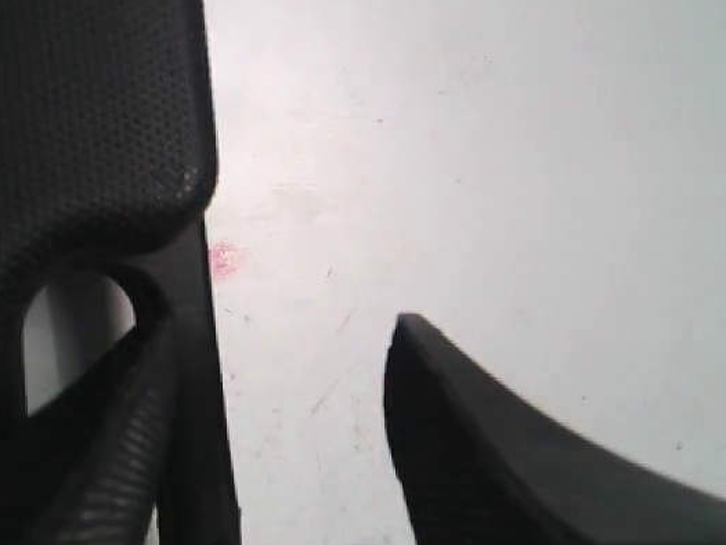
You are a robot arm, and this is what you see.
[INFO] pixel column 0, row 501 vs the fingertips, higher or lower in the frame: lower
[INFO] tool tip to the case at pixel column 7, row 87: 7.0 cm
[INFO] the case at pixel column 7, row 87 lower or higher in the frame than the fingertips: higher
